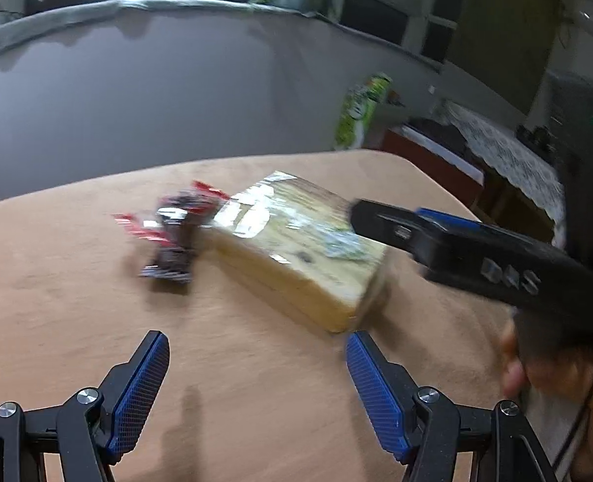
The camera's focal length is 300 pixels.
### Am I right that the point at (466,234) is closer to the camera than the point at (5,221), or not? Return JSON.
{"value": true}

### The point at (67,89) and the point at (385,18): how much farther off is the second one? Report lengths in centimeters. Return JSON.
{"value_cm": 109.5}

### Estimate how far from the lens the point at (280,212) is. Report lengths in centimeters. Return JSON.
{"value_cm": 20.1}

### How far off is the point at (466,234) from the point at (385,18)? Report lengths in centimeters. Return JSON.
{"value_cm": 210.6}

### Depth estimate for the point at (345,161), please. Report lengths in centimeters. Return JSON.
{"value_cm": 38.0}

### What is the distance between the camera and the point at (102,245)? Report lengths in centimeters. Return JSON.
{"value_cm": 18.5}

